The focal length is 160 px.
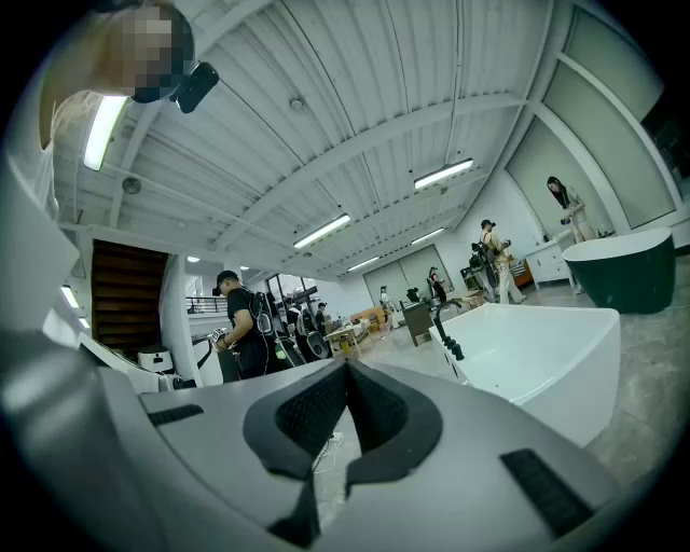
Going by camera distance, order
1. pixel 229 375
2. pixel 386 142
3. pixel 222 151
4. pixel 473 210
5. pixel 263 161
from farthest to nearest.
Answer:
pixel 473 210
pixel 229 375
pixel 386 142
pixel 263 161
pixel 222 151

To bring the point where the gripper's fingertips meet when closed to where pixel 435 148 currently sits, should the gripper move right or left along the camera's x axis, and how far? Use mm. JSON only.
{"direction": "right", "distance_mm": 1425}

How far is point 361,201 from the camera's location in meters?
2.97

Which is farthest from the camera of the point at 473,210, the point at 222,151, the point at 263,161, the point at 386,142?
the point at 473,210

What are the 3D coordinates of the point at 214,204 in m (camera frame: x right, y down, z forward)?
(-1.856, -1.017, 1.784)

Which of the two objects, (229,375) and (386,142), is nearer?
(386,142)

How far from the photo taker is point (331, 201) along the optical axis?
2.71 meters

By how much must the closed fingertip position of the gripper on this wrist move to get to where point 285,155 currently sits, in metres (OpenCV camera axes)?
(-0.739, -1.508, 1.511)

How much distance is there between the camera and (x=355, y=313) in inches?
219.97

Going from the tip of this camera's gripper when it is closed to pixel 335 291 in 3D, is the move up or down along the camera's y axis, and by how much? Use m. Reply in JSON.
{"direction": "down", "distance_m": 0.452}

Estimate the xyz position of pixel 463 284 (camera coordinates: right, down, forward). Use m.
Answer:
(3.910, 0.225, 4.873)

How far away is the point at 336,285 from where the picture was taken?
5760 mm

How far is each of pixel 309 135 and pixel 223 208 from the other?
1567 mm

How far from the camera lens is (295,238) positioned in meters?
3.46

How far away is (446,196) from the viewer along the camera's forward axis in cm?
372.7

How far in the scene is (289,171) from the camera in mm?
1869

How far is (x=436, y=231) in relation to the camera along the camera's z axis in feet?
16.36

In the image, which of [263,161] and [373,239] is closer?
[263,161]

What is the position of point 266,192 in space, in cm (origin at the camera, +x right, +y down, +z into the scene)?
(-115.2, -121.4, 203.9)

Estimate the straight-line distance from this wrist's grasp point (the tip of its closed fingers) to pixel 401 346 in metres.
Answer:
3.65

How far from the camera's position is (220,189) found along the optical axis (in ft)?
5.36

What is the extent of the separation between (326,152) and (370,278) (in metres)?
4.38

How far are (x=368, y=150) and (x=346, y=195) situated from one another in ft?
2.96

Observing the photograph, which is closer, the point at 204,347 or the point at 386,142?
the point at 386,142

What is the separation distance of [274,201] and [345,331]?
2.82 m

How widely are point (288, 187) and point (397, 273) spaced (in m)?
4.53

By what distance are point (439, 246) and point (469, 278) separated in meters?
1.59
